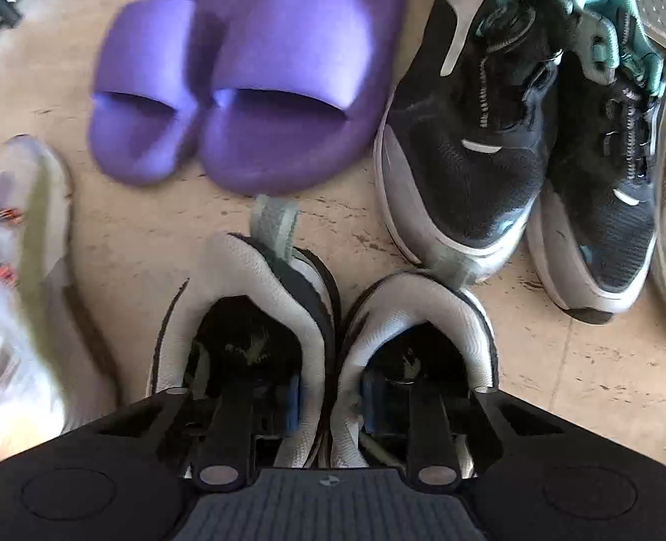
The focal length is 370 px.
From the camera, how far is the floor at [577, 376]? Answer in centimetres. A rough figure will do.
21
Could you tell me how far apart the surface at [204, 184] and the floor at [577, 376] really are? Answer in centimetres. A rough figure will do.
29
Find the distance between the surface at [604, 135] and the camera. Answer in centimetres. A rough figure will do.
16
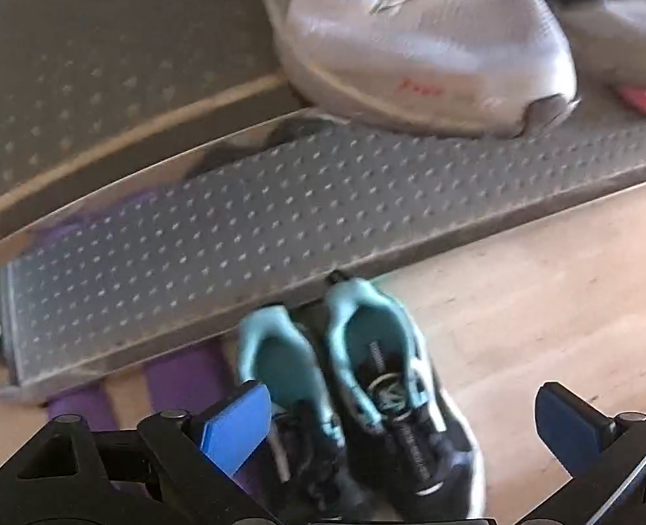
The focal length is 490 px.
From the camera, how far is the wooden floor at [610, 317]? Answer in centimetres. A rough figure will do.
45
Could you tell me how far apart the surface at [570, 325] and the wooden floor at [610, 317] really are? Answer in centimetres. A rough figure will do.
5
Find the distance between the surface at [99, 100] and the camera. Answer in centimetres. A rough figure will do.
22
